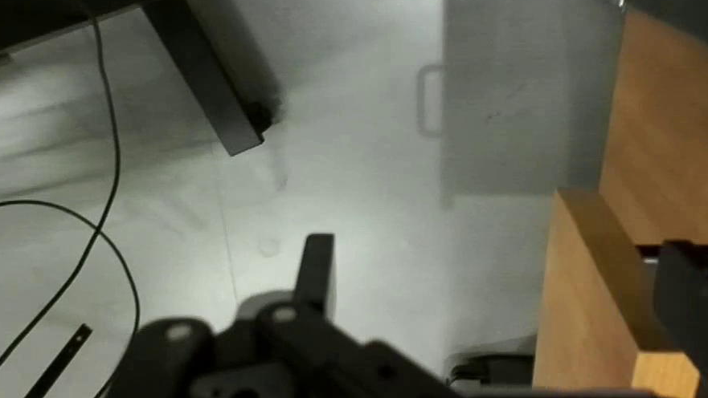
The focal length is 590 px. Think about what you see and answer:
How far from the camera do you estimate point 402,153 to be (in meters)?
1.07

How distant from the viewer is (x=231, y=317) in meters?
1.29

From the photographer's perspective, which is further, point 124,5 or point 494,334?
point 494,334

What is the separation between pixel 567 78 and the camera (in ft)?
3.20

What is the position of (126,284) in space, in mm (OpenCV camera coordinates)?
(-470, 178, 1256)

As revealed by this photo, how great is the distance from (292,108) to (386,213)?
266mm

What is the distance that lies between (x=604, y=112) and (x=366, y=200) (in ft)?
1.49

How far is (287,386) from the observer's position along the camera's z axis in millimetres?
114

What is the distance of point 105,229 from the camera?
3.934 ft

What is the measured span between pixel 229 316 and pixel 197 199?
0.948ft

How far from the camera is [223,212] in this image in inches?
45.77

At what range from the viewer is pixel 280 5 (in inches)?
38.22

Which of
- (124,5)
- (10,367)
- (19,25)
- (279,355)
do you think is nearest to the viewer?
(279,355)

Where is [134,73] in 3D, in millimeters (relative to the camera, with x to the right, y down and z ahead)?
(-376, -217, 1043)

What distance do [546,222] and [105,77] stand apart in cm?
83.9

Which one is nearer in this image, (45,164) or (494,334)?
(45,164)

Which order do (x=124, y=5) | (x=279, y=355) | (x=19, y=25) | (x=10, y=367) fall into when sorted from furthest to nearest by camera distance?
(x=10, y=367)
(x=124, y=5)
(x=19, y=25)
(x=279, y=355)

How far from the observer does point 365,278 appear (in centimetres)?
121.2

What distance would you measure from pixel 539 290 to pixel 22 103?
1.03 metres

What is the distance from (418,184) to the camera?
43.22 inches

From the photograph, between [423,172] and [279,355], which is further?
[423,172]

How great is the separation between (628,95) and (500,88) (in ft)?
0.78

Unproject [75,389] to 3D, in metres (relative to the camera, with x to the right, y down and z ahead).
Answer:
(-0.636, 0.439, 1.399)
